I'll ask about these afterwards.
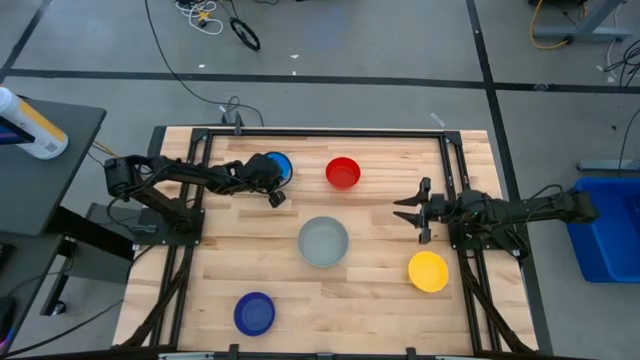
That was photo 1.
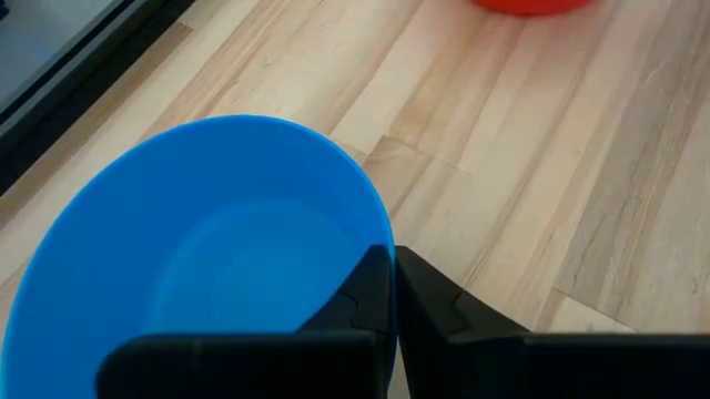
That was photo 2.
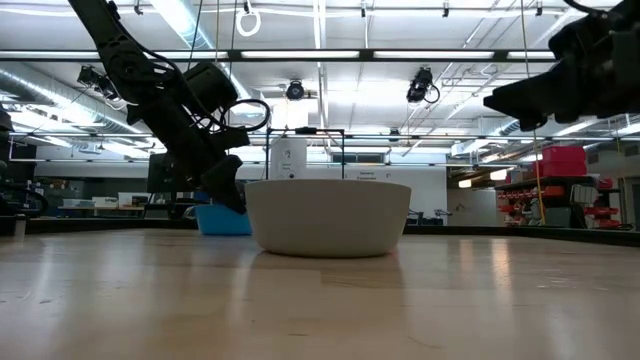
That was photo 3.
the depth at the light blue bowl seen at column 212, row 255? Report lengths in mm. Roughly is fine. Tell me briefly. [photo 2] Approximately 152 millimeters.
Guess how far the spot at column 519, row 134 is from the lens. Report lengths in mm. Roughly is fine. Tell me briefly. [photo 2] The spot at column 519, row 134 sits about 164 millimeters away.
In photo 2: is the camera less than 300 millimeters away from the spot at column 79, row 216 Yep
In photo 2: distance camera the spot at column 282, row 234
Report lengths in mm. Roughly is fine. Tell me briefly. Approximately 151 millimeters.
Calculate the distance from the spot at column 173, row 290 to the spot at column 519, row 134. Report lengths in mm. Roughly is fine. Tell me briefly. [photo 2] Around 166 millimeters.
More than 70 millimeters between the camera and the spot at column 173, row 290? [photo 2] Yep
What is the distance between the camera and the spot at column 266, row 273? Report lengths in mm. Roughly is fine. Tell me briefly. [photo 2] The depth is 148 millimeters.
